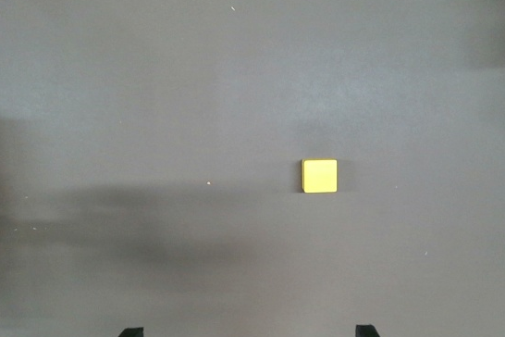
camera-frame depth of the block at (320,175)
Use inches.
21.6
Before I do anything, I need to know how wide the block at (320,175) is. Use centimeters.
5.6
